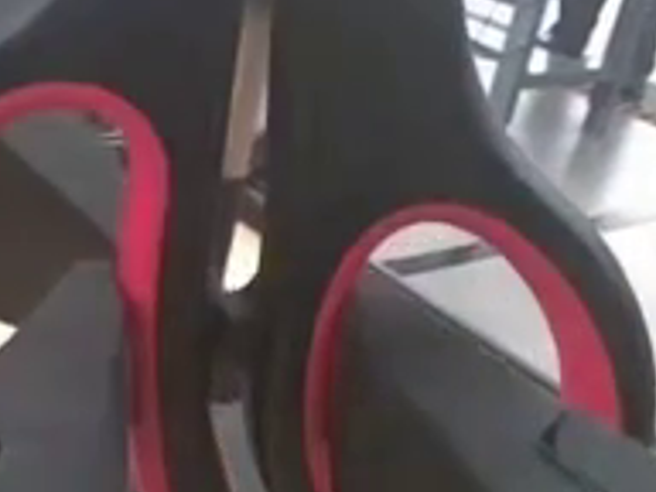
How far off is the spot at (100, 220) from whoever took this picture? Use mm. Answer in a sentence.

The camera is 144 mm from the spot at (100, 220).

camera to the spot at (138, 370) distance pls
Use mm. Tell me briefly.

Estimated at 96 mm.

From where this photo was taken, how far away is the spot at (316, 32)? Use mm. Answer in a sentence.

The camera is 91 mm from the spot at (316, 32).

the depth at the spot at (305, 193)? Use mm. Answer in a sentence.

It's roughly 94 mm from the lens.

